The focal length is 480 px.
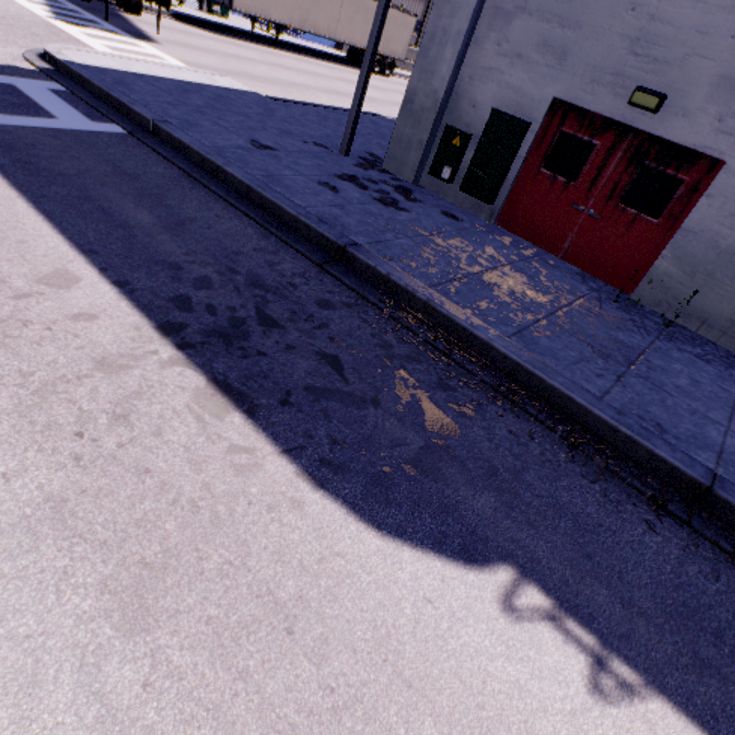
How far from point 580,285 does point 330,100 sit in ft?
48.1

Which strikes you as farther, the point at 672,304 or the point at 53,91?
the point at 53,91

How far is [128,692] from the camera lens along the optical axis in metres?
2.19

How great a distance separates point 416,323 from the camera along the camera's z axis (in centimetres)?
601

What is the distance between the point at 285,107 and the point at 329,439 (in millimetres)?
12536

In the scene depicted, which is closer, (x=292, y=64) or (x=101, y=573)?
(x=101, y=573)

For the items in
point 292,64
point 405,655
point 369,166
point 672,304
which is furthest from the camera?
point 292,64

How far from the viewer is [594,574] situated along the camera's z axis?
3.73 meters

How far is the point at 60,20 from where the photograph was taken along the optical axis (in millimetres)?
15444

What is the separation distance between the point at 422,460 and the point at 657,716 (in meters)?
2.21

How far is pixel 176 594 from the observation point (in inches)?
103

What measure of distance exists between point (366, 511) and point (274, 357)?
1855 mm

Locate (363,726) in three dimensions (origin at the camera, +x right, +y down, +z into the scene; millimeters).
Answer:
(-23, 1833, 2400)

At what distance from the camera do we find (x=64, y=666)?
2.19 m

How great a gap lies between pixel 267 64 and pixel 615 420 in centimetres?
2322

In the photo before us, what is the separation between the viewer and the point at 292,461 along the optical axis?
3.67m

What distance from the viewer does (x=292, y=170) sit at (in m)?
8.92

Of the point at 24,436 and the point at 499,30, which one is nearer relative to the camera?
the point at 24,436

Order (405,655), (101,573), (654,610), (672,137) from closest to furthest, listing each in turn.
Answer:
(101,573)
(405,655)
(654,610)
(672,137)

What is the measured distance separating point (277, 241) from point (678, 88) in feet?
21.8

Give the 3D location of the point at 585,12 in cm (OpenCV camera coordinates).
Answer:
(356, -583, 830)

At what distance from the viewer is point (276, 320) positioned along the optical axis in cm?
521

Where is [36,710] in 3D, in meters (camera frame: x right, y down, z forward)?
(-1.47, 1.52, 2.03)
